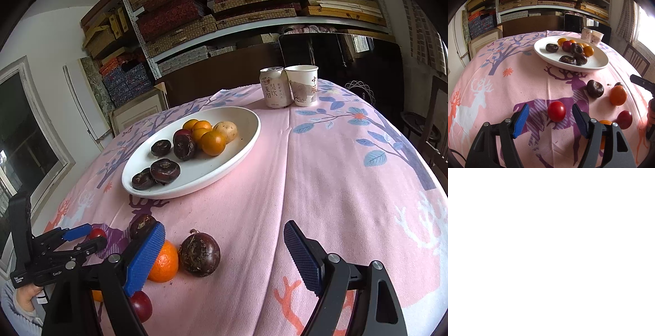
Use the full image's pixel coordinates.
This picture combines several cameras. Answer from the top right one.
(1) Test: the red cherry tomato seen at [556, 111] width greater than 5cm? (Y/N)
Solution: N.
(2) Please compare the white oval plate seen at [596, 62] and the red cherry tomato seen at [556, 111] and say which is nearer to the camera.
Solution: red cherry tomato
